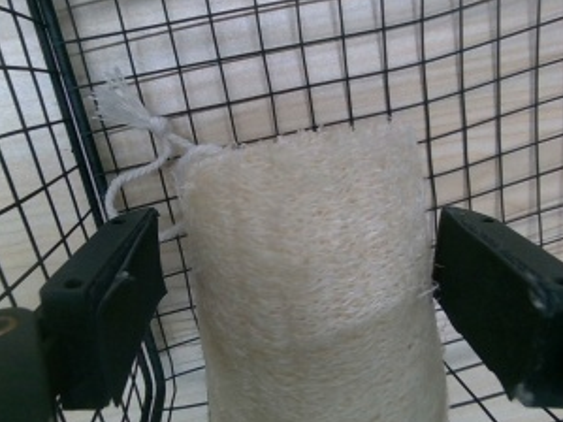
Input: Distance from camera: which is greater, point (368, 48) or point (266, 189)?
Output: point (368, 48)
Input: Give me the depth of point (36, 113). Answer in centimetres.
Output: 12.1
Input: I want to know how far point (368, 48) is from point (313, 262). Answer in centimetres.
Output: 8.5
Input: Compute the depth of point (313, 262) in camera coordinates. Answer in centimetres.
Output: 7.6
